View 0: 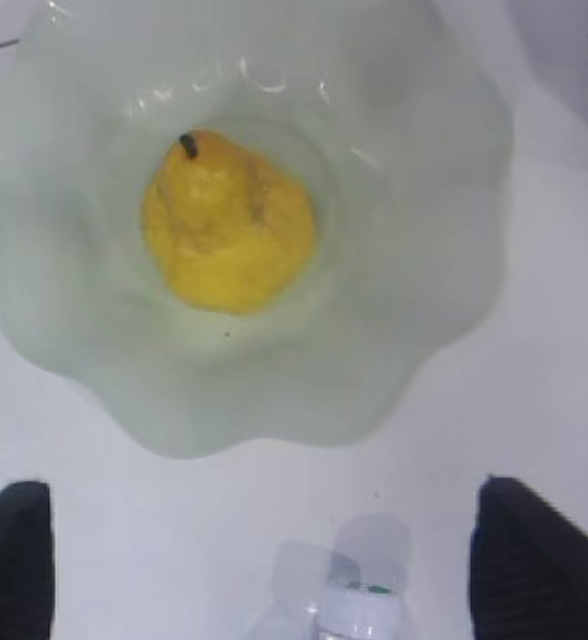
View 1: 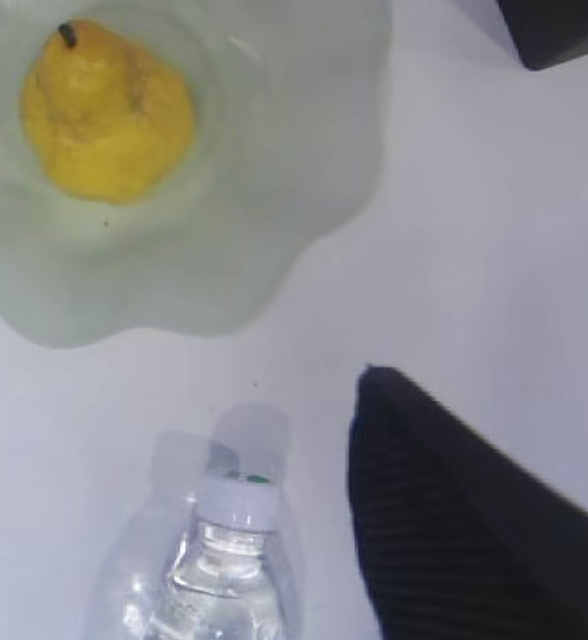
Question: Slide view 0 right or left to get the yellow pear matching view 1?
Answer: left

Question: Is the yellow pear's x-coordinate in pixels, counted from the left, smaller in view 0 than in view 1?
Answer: no

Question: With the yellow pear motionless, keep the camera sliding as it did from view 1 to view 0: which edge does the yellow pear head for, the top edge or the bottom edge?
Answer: the bottom edge

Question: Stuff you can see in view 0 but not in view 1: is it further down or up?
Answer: up

